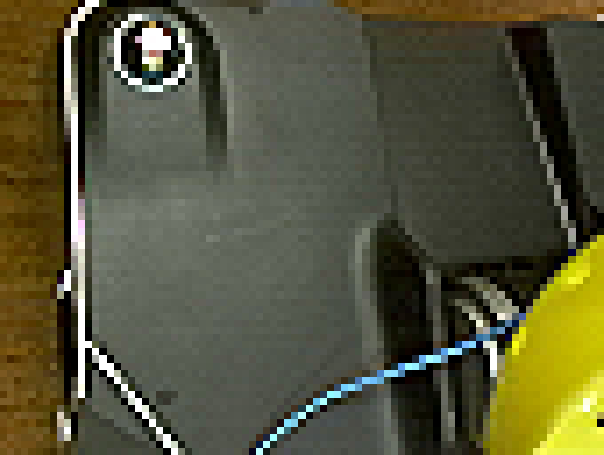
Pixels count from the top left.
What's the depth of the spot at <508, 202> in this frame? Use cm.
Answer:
56.8
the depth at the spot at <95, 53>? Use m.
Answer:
0.464
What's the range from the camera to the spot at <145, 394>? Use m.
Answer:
0.425
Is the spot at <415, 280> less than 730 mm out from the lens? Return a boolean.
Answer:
true
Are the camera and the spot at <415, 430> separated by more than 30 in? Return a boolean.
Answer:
false
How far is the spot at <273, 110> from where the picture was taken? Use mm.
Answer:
490
